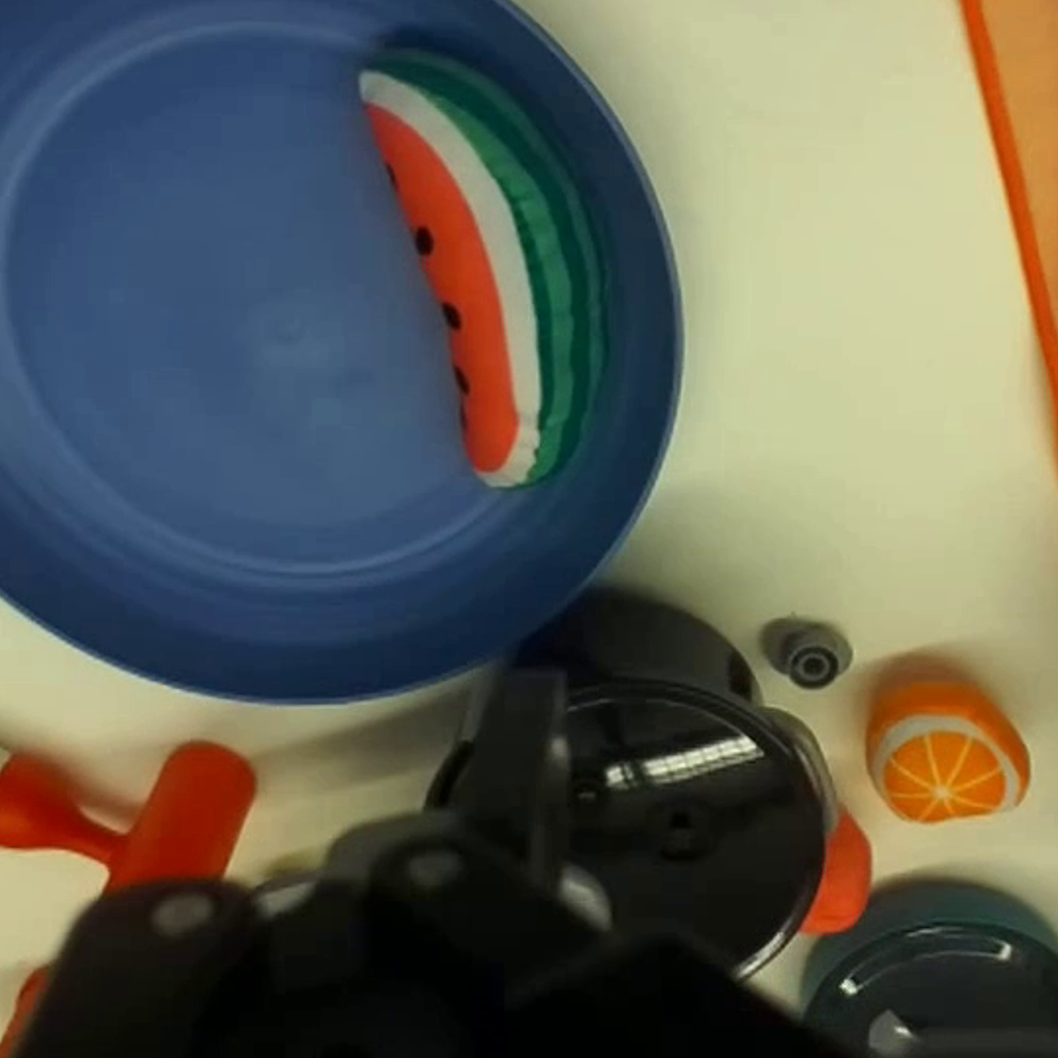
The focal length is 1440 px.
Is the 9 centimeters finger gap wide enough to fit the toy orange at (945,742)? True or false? true
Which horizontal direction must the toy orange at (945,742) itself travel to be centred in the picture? left
